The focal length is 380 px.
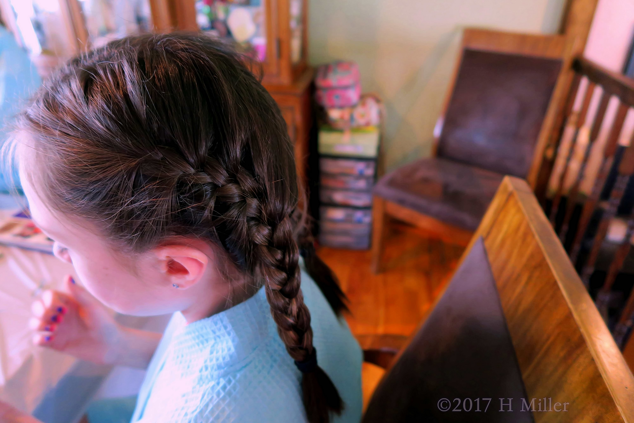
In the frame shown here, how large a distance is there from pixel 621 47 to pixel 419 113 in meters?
0.95

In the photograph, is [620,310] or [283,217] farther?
[620,310]

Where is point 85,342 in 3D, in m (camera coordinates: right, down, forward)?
(-0.40, 0.22, 0.66)

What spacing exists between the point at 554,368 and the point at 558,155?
1.66 m

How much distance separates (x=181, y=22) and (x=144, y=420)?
1.50m

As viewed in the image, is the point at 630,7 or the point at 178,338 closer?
the point at 178,338

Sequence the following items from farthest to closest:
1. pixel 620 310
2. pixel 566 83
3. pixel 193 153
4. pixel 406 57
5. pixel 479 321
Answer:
pixel 406 57
pixel 566 83
pixel 620 310
pixel 479 321
pixel 193 153

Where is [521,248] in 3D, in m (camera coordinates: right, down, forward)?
(0.26, 0.05, 0.48)

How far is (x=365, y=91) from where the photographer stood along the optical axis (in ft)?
6.66

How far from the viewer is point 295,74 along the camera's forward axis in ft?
5.49

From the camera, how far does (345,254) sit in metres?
2.02

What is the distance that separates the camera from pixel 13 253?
77 centimetres

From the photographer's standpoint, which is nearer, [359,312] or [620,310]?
[620,310]

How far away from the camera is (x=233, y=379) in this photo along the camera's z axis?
46cm

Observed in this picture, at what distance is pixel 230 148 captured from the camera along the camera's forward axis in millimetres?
411

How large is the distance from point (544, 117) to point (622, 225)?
1.69 ft

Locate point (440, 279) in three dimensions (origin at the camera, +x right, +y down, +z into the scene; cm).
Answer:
(61, 33, 189)

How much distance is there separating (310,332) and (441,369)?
0.16m

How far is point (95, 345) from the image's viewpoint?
0.66 metres

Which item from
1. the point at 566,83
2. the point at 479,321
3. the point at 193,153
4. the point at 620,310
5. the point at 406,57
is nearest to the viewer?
the point at 193,153

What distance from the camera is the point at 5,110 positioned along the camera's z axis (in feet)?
3.01

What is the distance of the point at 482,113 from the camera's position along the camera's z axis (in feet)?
5.58

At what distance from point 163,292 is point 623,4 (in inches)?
87.3
